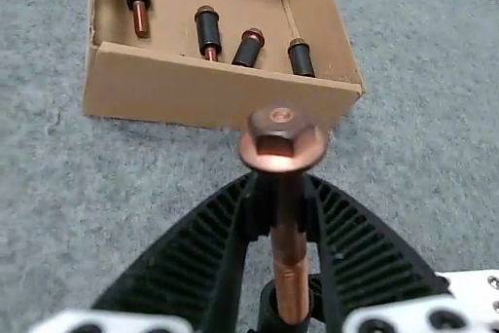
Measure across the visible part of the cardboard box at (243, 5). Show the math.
True span ≈ 19.2 cm
Endpoints: (90, 1), (337, 9)
Span in the image = √((337 − 90)² + (9 − 1)²) = 247 px
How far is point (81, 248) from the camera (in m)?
0.244
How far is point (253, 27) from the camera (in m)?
0.395
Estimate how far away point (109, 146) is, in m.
0.288
